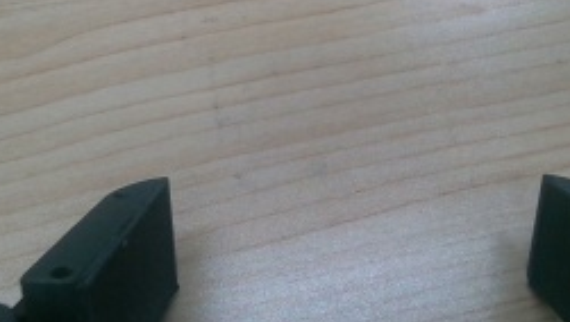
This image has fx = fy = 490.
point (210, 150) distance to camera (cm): 13
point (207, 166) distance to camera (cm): 12
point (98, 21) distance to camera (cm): 15
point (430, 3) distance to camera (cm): 15
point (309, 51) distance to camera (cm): 14
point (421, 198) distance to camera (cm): 12
